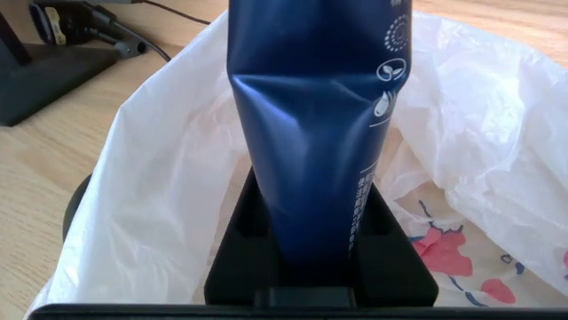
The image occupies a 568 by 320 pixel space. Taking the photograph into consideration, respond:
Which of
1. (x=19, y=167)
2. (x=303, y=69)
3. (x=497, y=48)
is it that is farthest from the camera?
(x=19, y=167)

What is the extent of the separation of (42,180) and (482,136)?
34.6 centimetres

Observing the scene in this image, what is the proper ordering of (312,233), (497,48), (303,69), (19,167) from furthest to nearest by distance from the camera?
1. (19,167)
2. (497,48)
3. (312,233)
4. (303,69)

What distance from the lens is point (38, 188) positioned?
0.252 m

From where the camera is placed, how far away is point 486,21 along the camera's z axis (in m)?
0.309

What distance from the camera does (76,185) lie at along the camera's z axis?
0.254 meters

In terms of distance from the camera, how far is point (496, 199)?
0.609 feet

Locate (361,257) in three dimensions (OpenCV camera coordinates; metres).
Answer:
(0.019, 0.024, 0.073)

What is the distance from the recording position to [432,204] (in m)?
0.214

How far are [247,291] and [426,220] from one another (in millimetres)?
182

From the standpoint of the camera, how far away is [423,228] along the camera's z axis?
0.207 metres

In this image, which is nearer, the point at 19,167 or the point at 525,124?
the point at 525,124

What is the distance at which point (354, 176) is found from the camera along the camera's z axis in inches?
2.41

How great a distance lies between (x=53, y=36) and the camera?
479 millimetres

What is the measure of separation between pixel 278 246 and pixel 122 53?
482mm

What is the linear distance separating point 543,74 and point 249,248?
0.192 m

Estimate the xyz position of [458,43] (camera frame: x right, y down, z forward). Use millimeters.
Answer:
(102, -68, 170)

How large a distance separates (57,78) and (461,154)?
464 millimetres

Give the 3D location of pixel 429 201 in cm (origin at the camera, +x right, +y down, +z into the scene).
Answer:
(10.8, 3.0, 21.4)

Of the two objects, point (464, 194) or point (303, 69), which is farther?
point (464, 194)

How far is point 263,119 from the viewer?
5.7 centimetres

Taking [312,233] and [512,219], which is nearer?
[312,233]

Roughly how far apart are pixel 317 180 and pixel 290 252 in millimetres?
26
